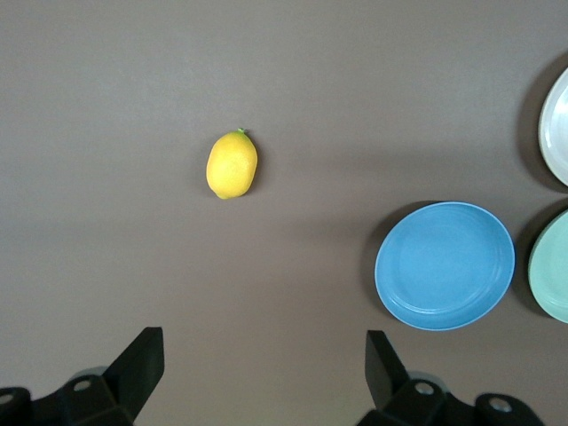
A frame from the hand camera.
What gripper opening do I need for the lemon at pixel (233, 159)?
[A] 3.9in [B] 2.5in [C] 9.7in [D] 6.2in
B
